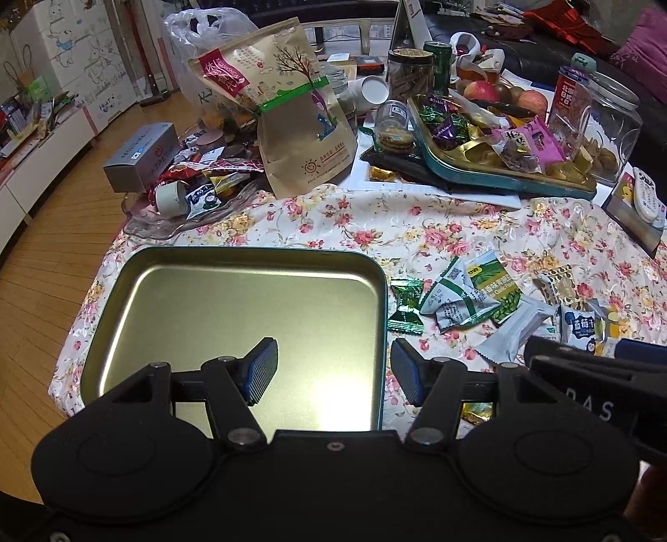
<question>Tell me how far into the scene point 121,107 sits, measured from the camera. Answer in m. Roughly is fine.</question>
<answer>1.72 m</answer>
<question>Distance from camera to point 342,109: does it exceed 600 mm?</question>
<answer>no</answer>
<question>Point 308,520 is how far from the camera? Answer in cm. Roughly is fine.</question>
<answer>4 cm</answer>
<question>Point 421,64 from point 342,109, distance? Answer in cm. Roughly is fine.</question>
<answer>18 cm</answer>
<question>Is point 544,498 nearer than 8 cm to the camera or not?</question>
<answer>yes</answer>
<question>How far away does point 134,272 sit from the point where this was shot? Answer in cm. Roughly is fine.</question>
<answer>33 cm</answer>
